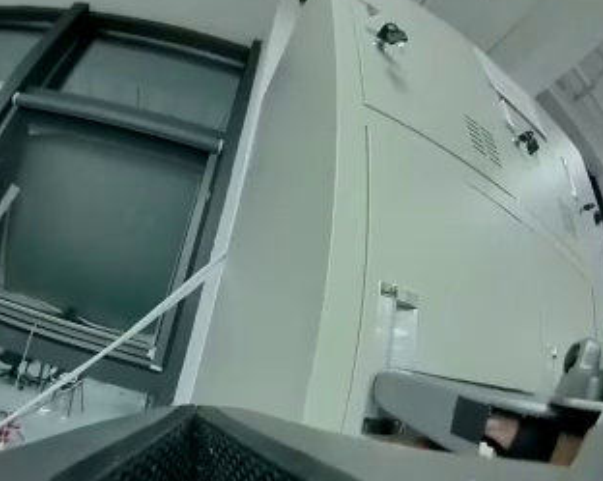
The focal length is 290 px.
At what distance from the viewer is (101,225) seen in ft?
2.917

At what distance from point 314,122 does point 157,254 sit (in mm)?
848

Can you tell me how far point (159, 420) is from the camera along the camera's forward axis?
3.16 inches

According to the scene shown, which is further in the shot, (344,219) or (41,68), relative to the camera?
(41,68)

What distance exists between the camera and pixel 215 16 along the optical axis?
1.200 meters

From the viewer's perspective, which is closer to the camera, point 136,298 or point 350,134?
point 350,134

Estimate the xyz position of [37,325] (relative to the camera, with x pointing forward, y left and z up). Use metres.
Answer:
(0.563, 0.711, -0.237)

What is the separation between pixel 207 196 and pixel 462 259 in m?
0.805

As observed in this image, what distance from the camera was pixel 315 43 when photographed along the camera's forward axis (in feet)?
1.290

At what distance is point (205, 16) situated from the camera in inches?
46.99

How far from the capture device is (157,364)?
687 mm

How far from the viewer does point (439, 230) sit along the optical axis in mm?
275

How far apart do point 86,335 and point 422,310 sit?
0.816 metres

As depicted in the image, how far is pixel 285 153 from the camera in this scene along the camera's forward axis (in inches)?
15.66

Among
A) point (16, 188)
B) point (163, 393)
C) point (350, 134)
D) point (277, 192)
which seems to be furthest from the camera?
point (16, 188)

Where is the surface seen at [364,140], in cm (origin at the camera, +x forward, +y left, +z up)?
(26.8, -5.8, 8.9)

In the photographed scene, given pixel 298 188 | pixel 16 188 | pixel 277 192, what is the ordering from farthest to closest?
pixel 16 188 → pixel 277 192 → pixel 298 188

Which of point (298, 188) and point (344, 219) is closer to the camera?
point (344, 219)

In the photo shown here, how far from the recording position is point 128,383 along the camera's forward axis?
2.100ft

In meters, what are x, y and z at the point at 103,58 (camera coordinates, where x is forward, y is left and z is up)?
(1.103, 0.901, 0.949)

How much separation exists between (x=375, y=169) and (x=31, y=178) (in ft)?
3.973

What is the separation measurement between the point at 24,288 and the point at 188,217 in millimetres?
696

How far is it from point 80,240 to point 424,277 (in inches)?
42.22
